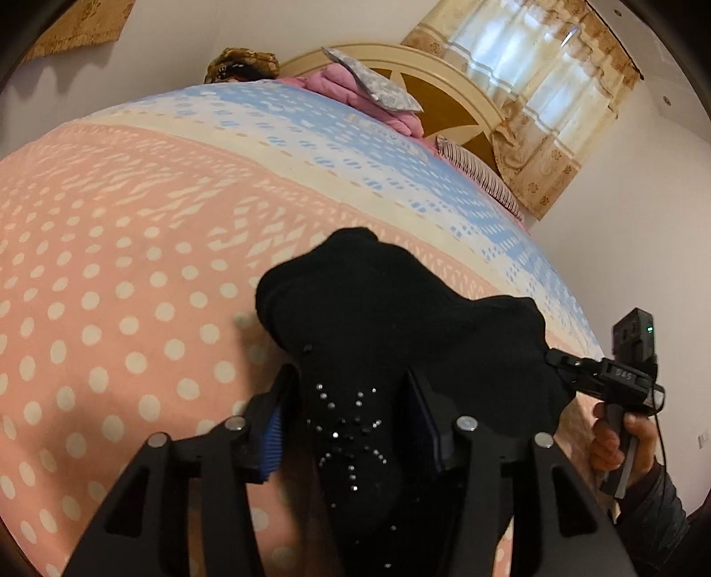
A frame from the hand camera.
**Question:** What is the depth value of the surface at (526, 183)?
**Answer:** About 144.3 centimetres.

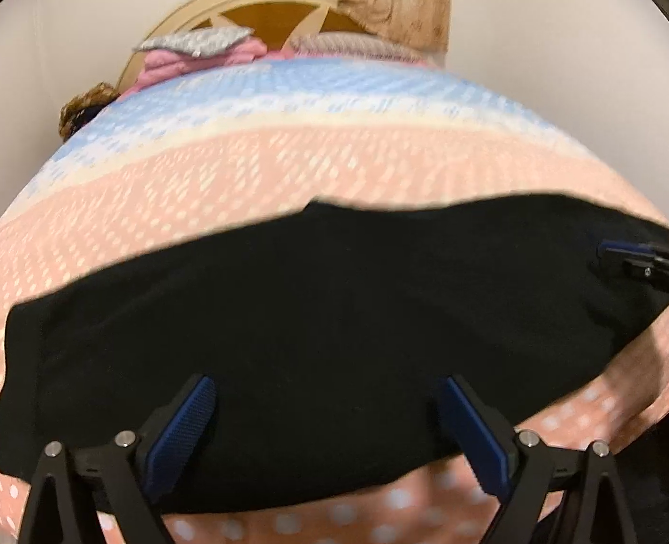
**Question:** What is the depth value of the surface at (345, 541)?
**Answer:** About 7.4 centimetres.

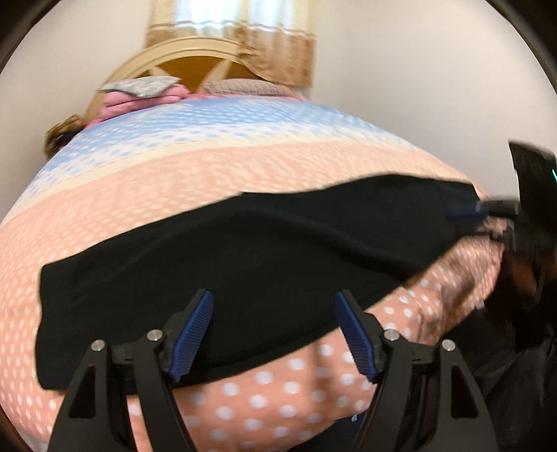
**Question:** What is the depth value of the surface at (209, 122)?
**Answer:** About 56.0 centimetres.

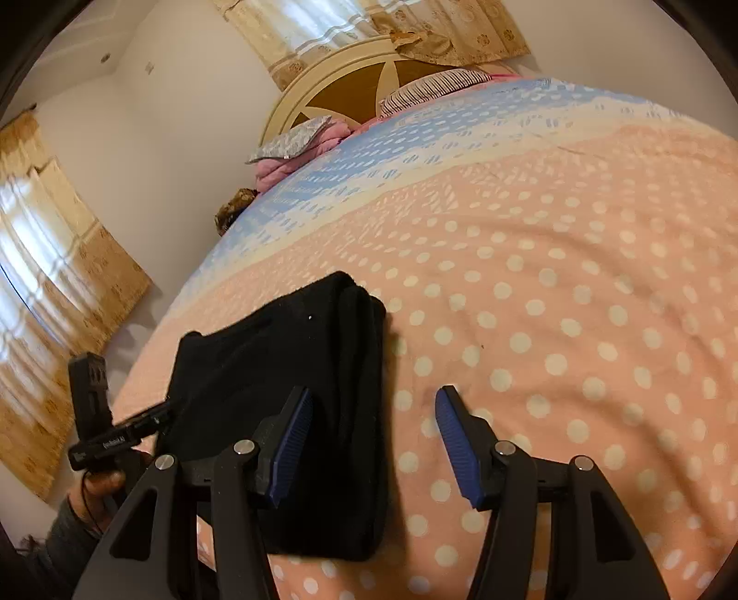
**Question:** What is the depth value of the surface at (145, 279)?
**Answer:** About 131.5 centimetres.

